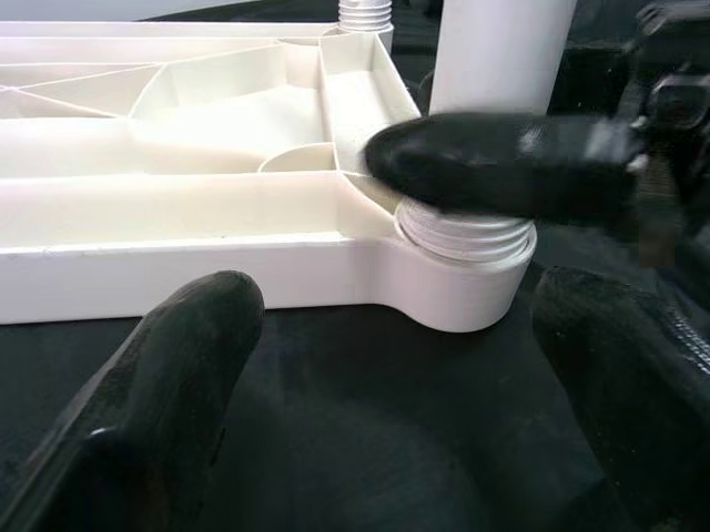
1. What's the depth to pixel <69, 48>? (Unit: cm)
Maybe 30 centimeters.
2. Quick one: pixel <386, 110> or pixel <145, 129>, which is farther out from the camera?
Pixel <386, 110>, I'd say.
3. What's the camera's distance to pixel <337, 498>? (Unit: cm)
11 centimeters from the camera.
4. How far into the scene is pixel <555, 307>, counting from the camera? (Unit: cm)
It's 9 centimeters away.
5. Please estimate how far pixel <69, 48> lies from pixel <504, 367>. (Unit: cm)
Somewhere around 34 centimeters.
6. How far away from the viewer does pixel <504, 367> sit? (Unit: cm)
Roughly 14 centimeters.
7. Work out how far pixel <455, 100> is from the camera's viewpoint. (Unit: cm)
Roughly 10 centimeters.
